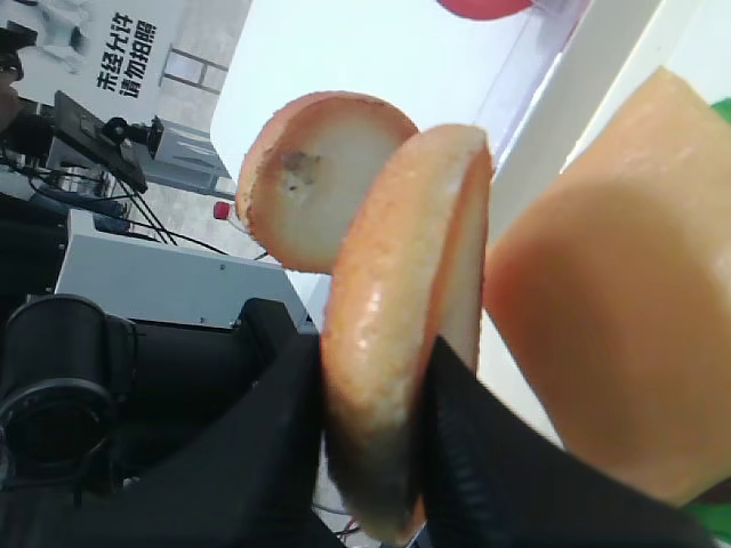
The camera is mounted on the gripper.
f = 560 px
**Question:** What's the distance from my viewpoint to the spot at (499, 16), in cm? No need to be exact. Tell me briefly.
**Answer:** About 25 cm from the camera.

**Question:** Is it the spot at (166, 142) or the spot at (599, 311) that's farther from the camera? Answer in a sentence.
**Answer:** The spot at (166, 142) is further away.

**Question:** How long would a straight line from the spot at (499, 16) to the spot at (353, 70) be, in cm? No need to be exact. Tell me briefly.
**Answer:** Estimated: 17 cm.

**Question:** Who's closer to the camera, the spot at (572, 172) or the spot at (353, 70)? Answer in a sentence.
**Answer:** The spot at (572, 172) is closest.

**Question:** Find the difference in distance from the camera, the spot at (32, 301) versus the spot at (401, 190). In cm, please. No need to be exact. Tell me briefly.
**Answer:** Close to 27 cm.

